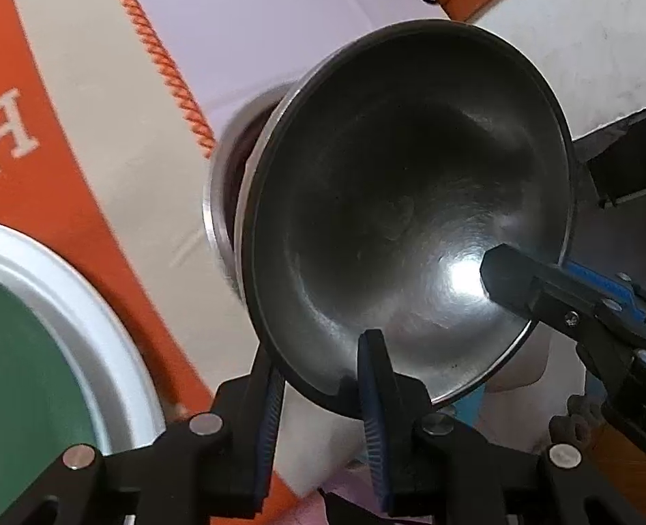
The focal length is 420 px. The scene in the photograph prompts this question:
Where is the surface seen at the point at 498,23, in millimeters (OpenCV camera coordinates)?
(181, -240, 350)

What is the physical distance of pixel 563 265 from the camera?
0.14 m

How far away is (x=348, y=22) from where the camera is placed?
0.30m

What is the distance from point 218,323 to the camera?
227 millimetres

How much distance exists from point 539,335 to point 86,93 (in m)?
0.85

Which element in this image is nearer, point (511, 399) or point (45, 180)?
point (45, 180)

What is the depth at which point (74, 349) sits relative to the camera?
6.90 inches

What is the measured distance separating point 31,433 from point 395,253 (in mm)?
196

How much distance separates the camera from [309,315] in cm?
12.6

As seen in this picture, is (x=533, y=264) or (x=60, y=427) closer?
(x=533, y=264)

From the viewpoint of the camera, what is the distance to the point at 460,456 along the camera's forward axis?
68mm

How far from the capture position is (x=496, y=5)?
13.36 inches

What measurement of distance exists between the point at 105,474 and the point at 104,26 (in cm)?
27.2

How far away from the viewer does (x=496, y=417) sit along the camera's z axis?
121.2 cm

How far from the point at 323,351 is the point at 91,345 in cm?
12.6

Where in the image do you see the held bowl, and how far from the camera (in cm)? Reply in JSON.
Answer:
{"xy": [409, 220], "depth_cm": 14.2}

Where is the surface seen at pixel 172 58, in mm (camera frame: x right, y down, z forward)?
(-98, -132, 238)

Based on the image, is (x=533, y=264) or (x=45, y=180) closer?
(x=533, y=264)
